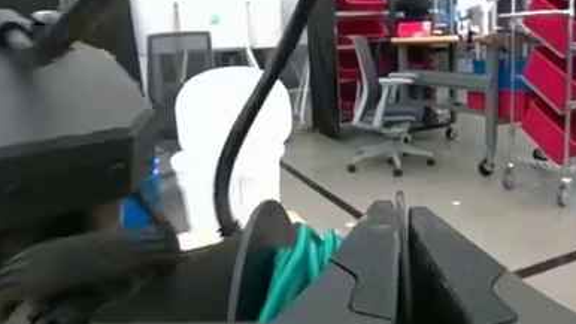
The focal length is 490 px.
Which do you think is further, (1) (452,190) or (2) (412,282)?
(1) (452,190)

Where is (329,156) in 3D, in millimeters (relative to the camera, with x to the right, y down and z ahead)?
(362, -53, 4112)

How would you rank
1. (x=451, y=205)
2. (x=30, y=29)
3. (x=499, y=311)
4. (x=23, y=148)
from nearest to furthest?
(x=499, y=311), (x=23, y=148), (x=30, y=29), (x=451, y=205)

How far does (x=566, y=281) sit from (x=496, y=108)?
160.8cm

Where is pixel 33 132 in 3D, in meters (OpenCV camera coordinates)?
(-0.071, -0.009, 0.147)

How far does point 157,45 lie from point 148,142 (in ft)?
12.19

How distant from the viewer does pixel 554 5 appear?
8.352ft

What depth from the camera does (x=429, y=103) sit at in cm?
362.3

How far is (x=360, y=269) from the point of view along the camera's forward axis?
72 millimetres

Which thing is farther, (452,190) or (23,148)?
(452,190)

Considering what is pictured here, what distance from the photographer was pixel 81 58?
0.18m

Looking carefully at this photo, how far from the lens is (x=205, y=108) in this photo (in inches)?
69.77

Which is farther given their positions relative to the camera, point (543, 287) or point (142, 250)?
point (543, 287)

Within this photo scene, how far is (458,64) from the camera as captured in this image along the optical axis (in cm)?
369.2

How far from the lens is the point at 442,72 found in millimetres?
3489

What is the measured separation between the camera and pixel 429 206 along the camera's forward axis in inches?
112.44

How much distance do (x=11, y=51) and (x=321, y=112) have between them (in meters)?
4.60

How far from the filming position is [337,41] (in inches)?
172.97

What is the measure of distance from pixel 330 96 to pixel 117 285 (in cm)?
445.7

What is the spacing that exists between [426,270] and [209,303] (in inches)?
3.06

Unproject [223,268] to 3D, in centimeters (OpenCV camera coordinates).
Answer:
(-1.8, 3.1, 14.6)

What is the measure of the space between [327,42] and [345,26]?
0.738 feet

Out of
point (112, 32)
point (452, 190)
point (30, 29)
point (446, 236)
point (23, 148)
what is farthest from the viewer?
point (112, 32)
